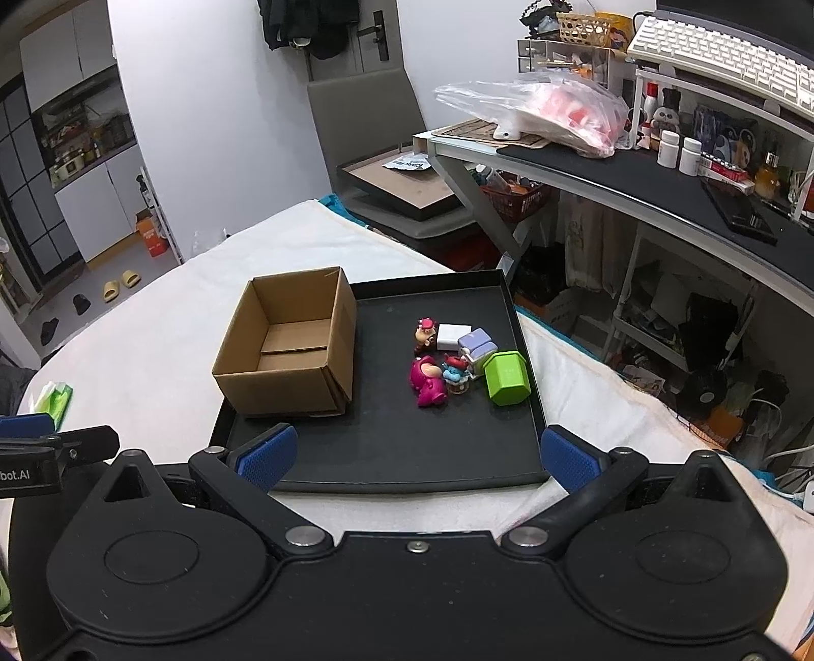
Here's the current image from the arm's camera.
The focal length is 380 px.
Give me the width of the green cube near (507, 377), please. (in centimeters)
Around 4.7 cm.

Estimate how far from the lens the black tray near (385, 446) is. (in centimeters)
Around 41.5 cm.

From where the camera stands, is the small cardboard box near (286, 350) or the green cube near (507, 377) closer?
The green cube.

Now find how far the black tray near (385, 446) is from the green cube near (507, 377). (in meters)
Around 0.157 m.

